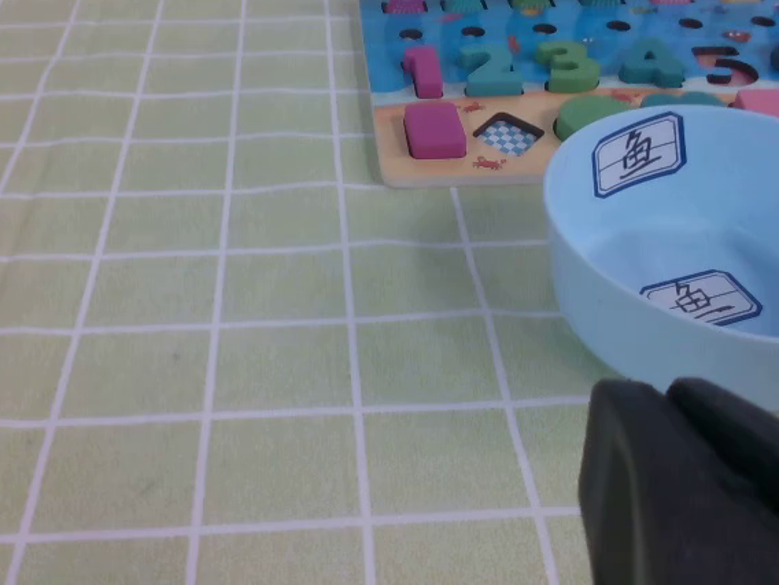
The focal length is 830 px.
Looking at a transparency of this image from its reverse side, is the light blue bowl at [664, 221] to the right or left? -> left
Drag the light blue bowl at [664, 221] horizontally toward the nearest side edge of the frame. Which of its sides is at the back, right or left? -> left
